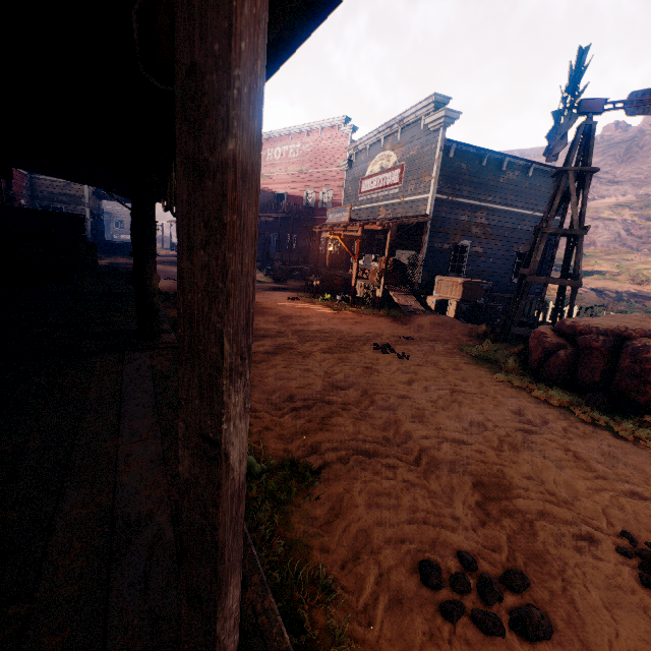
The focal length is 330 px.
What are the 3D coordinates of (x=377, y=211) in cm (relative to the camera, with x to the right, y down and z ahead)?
(291, -635, 1806)

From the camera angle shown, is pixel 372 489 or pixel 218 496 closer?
pixel 218 496

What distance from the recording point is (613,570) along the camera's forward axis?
2.86 metres

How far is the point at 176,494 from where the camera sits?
1.98 metres

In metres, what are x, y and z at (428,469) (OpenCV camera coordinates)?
(1.26, 1.76, 3.98)

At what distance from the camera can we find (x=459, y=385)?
675 cm

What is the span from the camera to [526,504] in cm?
357

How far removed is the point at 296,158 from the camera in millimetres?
30734

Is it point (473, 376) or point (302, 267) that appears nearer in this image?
point (473, 376)

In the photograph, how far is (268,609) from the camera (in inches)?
55.2

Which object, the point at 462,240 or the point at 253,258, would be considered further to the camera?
the point at 462,240

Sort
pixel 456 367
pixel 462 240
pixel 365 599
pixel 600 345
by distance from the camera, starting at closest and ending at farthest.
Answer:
pixel 365 599
pixel 600 345
pixel 456 367
pixel 462 240

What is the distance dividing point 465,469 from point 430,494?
29.4 inches

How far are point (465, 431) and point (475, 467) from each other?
92 cm

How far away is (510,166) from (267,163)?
25.3 meters

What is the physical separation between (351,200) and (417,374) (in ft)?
55.8

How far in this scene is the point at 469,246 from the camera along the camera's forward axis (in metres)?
15.1

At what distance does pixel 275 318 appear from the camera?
10.9 metres

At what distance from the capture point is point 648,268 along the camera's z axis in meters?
32.3

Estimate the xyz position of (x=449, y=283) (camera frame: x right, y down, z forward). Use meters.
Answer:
(5.20, -1.78, 13.69)

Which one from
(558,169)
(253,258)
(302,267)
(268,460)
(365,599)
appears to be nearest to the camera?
(253,258)

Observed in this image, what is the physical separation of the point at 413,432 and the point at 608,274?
38.9 meters

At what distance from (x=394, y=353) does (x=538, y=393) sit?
10.5 ft
